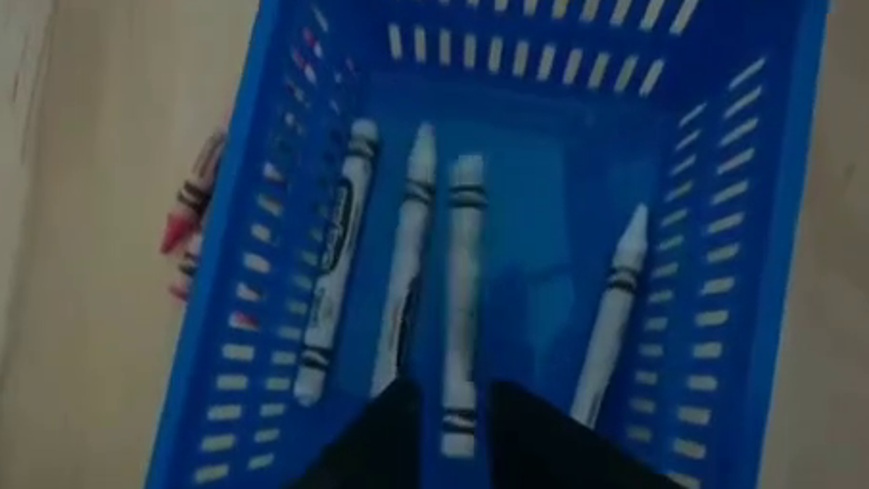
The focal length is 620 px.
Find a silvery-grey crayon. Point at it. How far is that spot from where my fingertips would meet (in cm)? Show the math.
Where the fingertips would meet: at (459, 411), depth ≈ 11.0 cm
Silvery-grey crayon: at (365, 133), depth ≈ 18.0 cm
Forward = object depth - fingertip depth = 18.0 - 11.0 = 7.0 cm
Right of the fingertips ≈ -2.1 cm
Down from the fingertips ≈ -6.8 cm
Total distance = √(forward² + right² + down²) = √(7.0² + (-2.1)² + (-6.8)²) = 10.0 cm
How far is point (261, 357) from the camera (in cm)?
15.6
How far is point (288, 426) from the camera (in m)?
0.176
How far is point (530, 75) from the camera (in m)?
0.173
